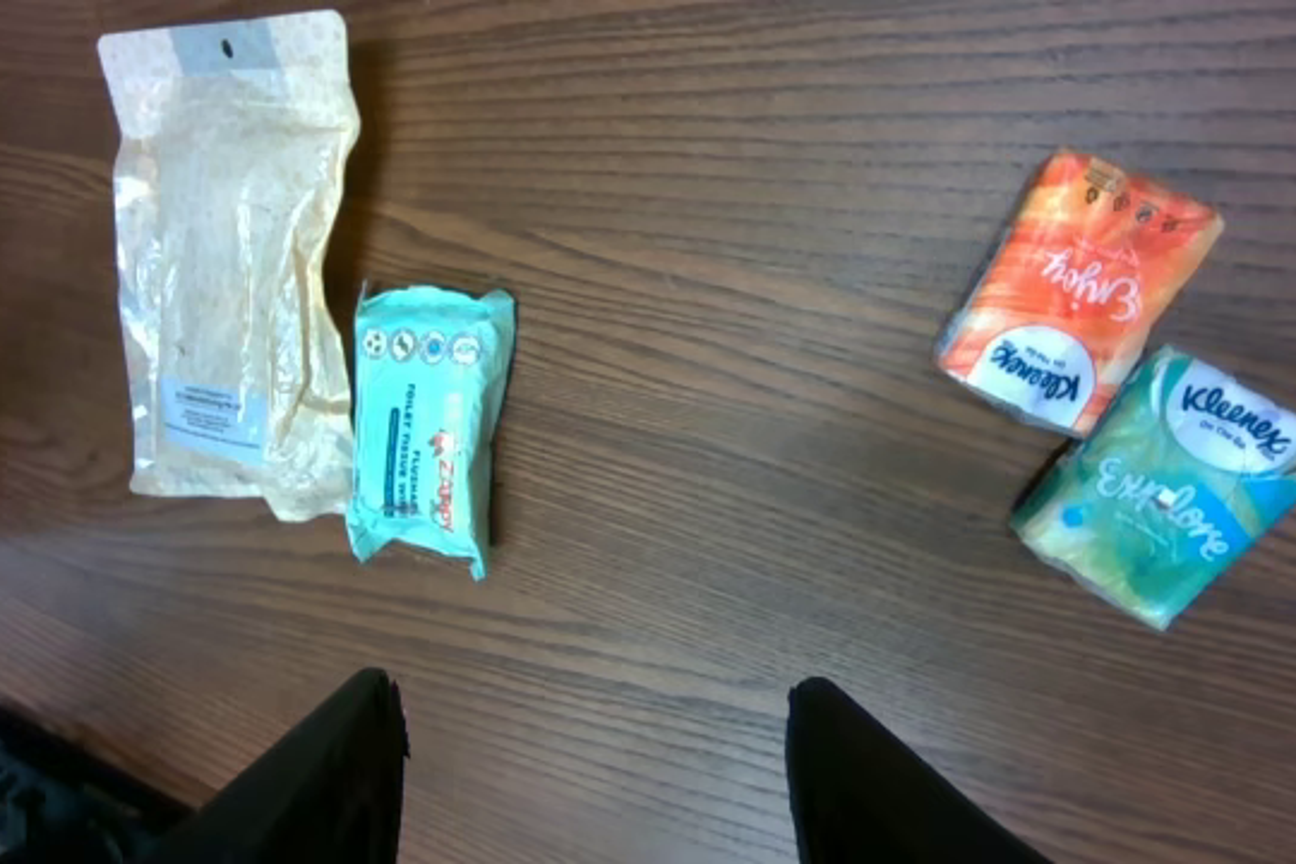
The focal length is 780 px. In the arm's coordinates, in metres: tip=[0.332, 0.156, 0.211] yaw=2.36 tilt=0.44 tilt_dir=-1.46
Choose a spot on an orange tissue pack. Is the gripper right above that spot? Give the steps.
Orange tissue pack: pixel (1110, 238)
Going straight down, the gripper lands at: (816, 438)
Gap right in the image ≈ 0.085 m
Gap up in the image ≈ 0.070 m
Image right, in the arm's axes = (cos(yaw), sin(yaw)) = (cos(2.36), sin(2.36)) = (-0.710, 0.704)
Image up, in the arm's axes = (-sin(yaw), cos(yaw)) = (-0.704, -0.710)
Move = gap right × image right + gap up × image up = 0.085 × (-0.710, 0.704) + 0.070 × (-0.704, -0.710) = (-0.110, 0.010) m
Target = tip + move = (0.332, 0.156) + (-0.110, 0.010) = (0.222, 0.166) m
Length of the move = √((-0.110)² + 0.010²) = 0.110 m
Lined up (within 0.02 m)? 0.110 ≥ 0.02, so no
